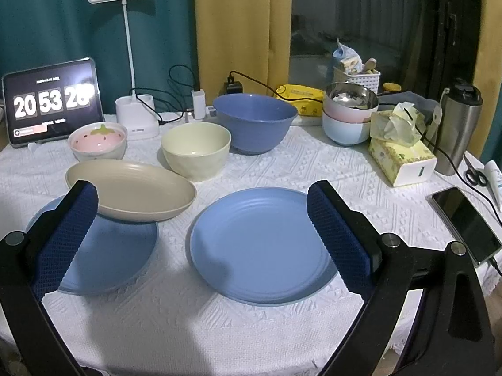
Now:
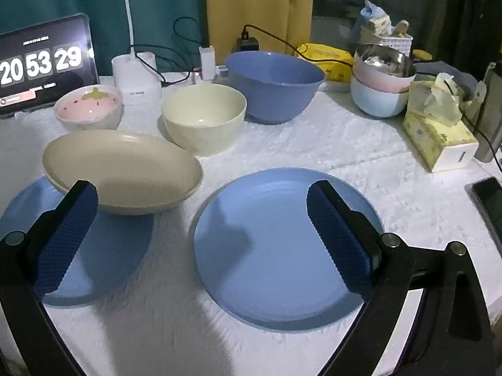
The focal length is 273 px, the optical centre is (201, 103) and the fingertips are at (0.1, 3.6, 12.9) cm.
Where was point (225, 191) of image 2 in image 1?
[215, 206]
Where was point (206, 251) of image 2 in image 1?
[201, 250]
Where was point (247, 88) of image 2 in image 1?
[231, 125]
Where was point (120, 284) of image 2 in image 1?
[128, 279]
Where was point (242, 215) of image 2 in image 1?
[231, 224]
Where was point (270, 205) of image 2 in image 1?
[253, 216]
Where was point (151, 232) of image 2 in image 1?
[155, 239]
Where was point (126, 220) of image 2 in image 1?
[133, 230]
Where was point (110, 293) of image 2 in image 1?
[121, 286]
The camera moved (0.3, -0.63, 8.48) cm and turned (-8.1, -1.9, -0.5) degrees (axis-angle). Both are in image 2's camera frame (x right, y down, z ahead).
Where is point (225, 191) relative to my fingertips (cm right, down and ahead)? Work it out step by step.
Same point in image 1: (215, 206)
Lens distortion: too large to triangulate
Depth ≈ 28.4 cm
Right of the camera ≈ 2.6 cm
Down from the camera ≈ 9.5 cm
Offset = (right, down, depth) - fingertips = (2.6, 9.5, 28.4) - (0.1, 3.6, 12.9) = (2.5, 5.9, 15.5) cm
Between the fingers? no
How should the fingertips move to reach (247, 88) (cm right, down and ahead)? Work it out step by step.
Same point in image 1: (231, 125)
Lens distortion: small
With the camera's turn undone = (231, 125) rotated by (8.1, 1.9, 0.5) degrees = (240, 87)
Shift in x = 240 - 247 = -7 px, too small to triangulate
Depth ≈ 37.9 cm
Right of the camera = (x - centre x) × depth / focal length = (247 - 201) × 37.9 / 273 = 6.4 cm
Down from the camera = (y - centre y) × depth / focal length = (88 - 103) × 37.9 / 273 = -2.1 cm
Offset = (right, down, depth) - fingertips = (6.4, -2.1, 37.9) - (0.1, 3.6, 12.9) = (6.3, -5.7, 25.0) cm
Between the fingers? no
